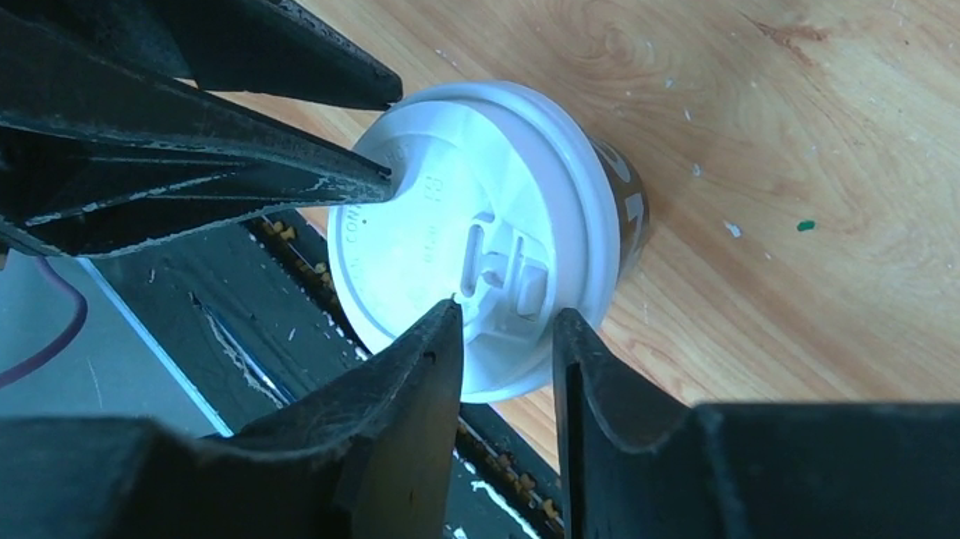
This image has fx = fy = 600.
(1) Distance the end effector must still advance to draw even with the white lid at column 493, row 236? Answer in inches. Number only.
Solution: 0.6
